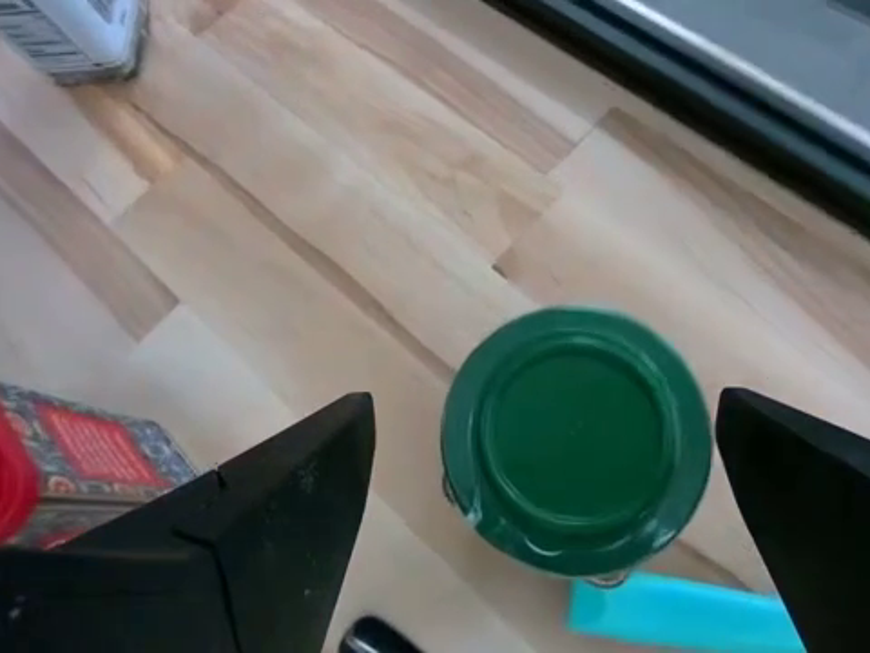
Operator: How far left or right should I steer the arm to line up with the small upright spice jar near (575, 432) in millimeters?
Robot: right 1 mm
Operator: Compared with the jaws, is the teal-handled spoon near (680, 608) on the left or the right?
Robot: right
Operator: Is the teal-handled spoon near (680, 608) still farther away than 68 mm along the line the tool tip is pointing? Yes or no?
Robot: no
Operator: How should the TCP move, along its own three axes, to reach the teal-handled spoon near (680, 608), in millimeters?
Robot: right 40 mm, down 82 mm, forward 35 mm
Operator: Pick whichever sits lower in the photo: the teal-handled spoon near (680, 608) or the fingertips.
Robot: the teal-handled spoon near (680, 608)
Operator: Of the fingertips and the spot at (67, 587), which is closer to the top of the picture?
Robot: the fingertips
